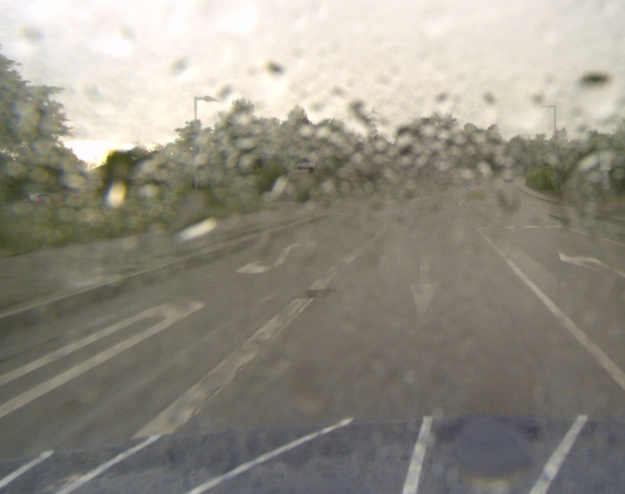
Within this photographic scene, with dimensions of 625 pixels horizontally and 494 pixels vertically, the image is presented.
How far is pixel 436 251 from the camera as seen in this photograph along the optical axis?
10.7 metres

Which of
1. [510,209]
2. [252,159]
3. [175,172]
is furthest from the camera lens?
[252,159]

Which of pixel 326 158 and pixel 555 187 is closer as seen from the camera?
pixel 555 187

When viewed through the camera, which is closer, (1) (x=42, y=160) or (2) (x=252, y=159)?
(1) (x=42, y=160)

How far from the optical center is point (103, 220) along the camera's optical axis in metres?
14.4

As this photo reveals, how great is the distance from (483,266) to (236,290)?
445cm

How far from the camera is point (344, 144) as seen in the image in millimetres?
50167

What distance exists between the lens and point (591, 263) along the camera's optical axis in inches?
312

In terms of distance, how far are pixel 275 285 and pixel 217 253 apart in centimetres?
301

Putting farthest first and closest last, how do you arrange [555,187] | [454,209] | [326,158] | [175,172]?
[326,158]
[555,187]
[454,209]
[175,172]

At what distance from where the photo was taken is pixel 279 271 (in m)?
9.39

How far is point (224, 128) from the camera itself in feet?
178

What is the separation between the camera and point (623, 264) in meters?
7.68

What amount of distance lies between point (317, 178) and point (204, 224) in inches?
1065

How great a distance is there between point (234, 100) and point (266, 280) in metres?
50.2

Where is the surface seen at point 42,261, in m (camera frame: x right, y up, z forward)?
(-5.05, -0.17, 10.82)

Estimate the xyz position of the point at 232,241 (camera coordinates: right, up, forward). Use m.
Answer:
(-1.86, 0.20, 12.74)

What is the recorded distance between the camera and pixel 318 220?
62.9 feet

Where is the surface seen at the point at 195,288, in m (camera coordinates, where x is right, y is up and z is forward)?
(-1.74, -0.62, 8.30)

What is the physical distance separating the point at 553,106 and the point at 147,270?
37749 mm

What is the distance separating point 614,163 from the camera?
24.4m

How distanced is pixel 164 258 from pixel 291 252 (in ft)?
8.79

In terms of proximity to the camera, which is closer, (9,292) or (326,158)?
(9,292)
